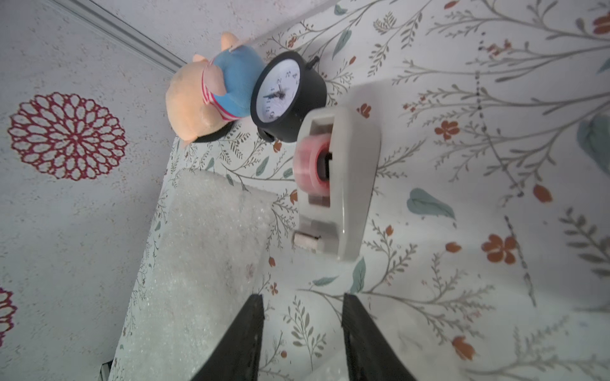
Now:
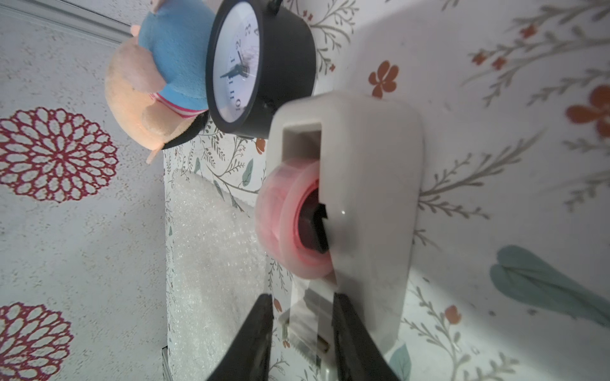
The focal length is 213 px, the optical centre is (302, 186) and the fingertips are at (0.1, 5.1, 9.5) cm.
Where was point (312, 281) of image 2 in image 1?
[316, 214]
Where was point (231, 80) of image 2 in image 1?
[269, 100]
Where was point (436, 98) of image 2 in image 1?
[387, 122]
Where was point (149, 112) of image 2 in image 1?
[205, 107]
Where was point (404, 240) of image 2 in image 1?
[368, 191]
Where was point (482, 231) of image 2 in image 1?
[404, 184]
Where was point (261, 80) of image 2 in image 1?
[297, 100]
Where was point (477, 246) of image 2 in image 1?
[401, 191]
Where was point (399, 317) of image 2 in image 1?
[361, 241]
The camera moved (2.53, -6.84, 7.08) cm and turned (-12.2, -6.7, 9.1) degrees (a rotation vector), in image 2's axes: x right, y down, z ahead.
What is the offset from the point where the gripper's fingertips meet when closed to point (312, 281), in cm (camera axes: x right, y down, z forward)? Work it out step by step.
Same point in image 1: (316, 214)
Lens distortion: small
With the camera's turn undone = (316, 214) rotated by (12.2, 6.7, -9.1) degrees = (342, 164)
Parallax in y = 164 − 281 = -117 px
Pixels from centre = 164 − 186 = -22 px
Depth = (focal length × move down − pixels from centre × move ahead) ÷ parallax = (213 × (-6.84) − (-22) × 7.08) ÷ (-117) = (-1456.92 − (-155.76)) ÷ (-117) = -1301.16 ÷ (-117) = 11.1 cm
Right of the camera ≈ 0.5 cm
Down from the camera ≈ 4.6 cm
Offset = (right, down, depth) − fingertips = (0.5, 4.6, 11.1) − (0.1, 5.1, 9.5) = (0.4, -0.5, 1.6) cm
Is that point where the fingertips would close? no
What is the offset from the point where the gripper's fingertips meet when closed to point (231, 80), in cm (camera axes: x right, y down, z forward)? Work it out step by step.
Same point in image 1: (269, 100)
Lens distortion: small
With the camera's turn undone = (269, 100) rotated by (12.2, 6.7, -9.1) degrees = (274, 49)
Parallax in x = 274 − 231 = 43 px
Pixels from centre = 274 − 302 = -28 px
Depth = (focal length × move right − pixels from centre × move ahead) ÷ parallax = (213 × 2.53 − (-28) × 7.08) ÷ 43 = (538.89 − (-198.24)) ÷ 43 = 737.13 ÷ 43 = 17.1 cm
Right of the camera ≈ -5.7 cm
Down from the camera ≈ -8.0 cm
Offset = (right, down, depth) − fingertips = (-5.7, -8.0, 17.1) − (0.1, 5.1, 9.5) = (-5.8, -13.1, 7.6) cm
Is that point where the fingertips would close? no
